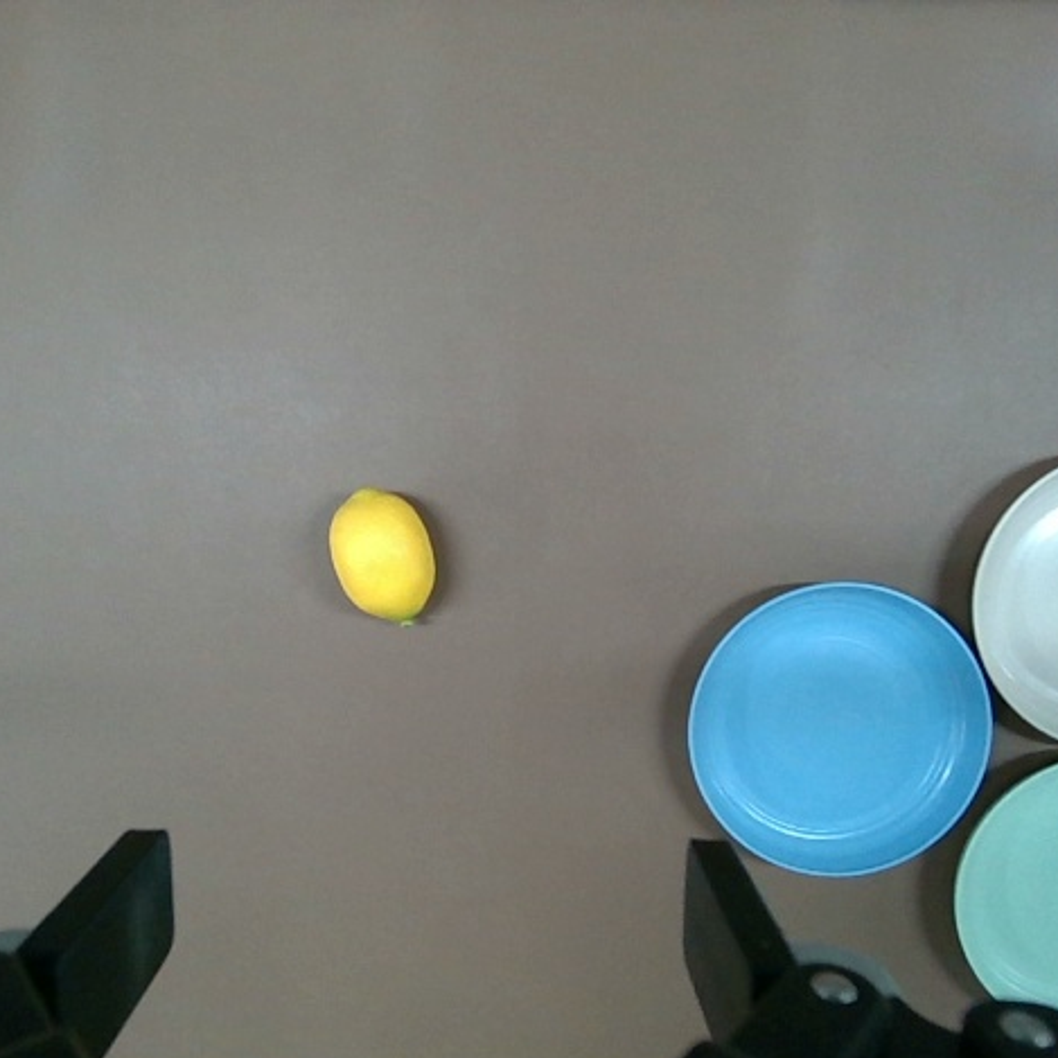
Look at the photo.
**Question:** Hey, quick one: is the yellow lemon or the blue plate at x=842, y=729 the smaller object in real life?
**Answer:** The yellow lemon

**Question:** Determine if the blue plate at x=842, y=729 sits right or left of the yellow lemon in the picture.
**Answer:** Right

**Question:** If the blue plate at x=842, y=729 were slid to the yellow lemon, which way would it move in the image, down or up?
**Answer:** Up

